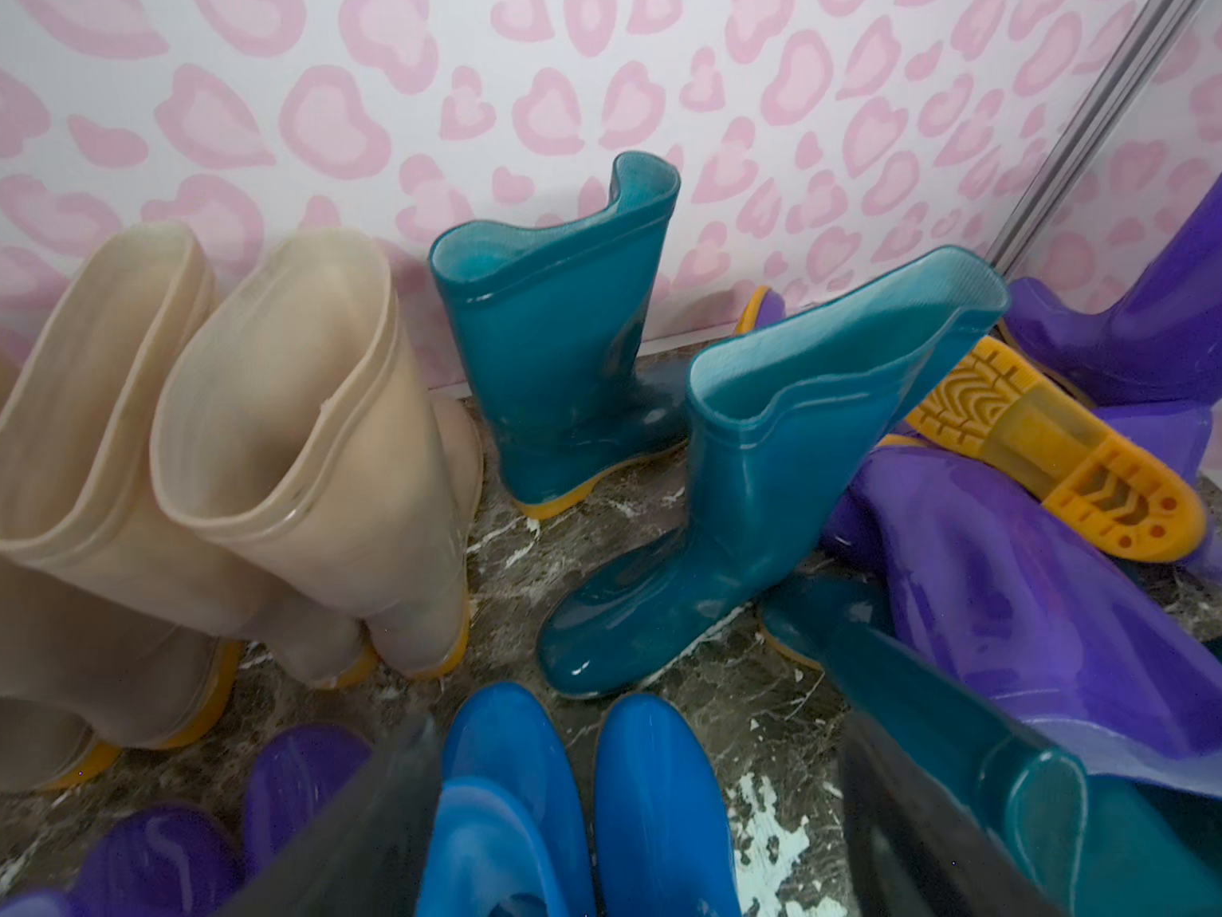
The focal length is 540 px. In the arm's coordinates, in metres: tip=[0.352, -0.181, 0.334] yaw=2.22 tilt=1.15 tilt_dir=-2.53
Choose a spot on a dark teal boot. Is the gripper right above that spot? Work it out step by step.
Dark teal boot: at (799, 393)
Where the gripper would land: (597, 851)
Gap right in the picture ≈ 0.071 m
Gap up in the picture ≈ 0.128 m
Picture right, in the arm's axes = (cos(yaw), sin(yaw)) = (cos(2.22), sin(2.22)) = (-0.605, 0.797)
Picture up, in the arm's axes = (-sin(yaw), cos(yaw)) = (-0.797, -0.605)
Move = gap right × picture right + gap up × picture up = 0.071 × (-0.605, 0.797) + 0.128 × (-0.797, -0.605) = (-0.145, -0.021) m
New position = tip + move = (0.352, -0.181) + (-0.145, -0.021) = (0.207, -0.202) m
Distance to move = √((-0.145)² + (-0.021)²) = 0.147 m
Lined up (within 0.02 m)? 0.147 ≥ 0.02, so no
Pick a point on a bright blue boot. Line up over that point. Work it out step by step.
Bright blue boot: at (661, 812)
Where the gripper would land: (597, 851)
Gap right in the picture ≈ 0.036 m
Gap up in the picture ≈ 0.016 m
Picture right, in the arm's axes = (cos(yaw), sin(yaw)) = (cos(2.22), sin(2.22)) = (-0.605, 0.797)
Picture up, in the arm's axes = (-sin(yaw), cos(yaw)) = (-0.797, -0.605)
Move = gap right × picture right + gap up × picture up = 0.036 × (-0.605, 0.797) + 0.016 × (-0.797, -0.605) = (-0.035, 0.019) m
New position = tip + move = (0.352, -0.181) + (-0.035, 0.019) = (0.317, -0.162) m
Distance to move = √((-0.035)² + 0.019²) = 0.040 m
Lined up to begin with (within 0.02 m)? 0.040 ≥ 0.02, so no
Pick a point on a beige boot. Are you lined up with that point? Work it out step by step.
Beige boot: at (60, 509)
Where the gripper would land: (597, 851)
Gap right in the picture ≈ -0.200 m
Gap up in the picture ≈ 0.080 m
Picture right, in the arm's axes = (cos(yaw), sin(yaw)) = (cos(2.22), sin(2.22)) = (-0.605, 0.797)
Picture up, in the arm's axes = (-sin(yaw), cos(yaw)) = (-0.797, -0.605)
Move = gap right × picture right + gap up × picture up = -0.200 × (-0.605, 0.797) + 0.080 × (-0.797, -0.605) = (0.057, -0.208) m
New position = tip + move = (0.352, -0.181) + (0.057, -0.208) = (0.409, -0.389) m
Distance to move = √(0.057² + (-0.208)²) = 0.216 m
Lined up (within 0.02 m)? 0.216 ≥ 0.02, so no
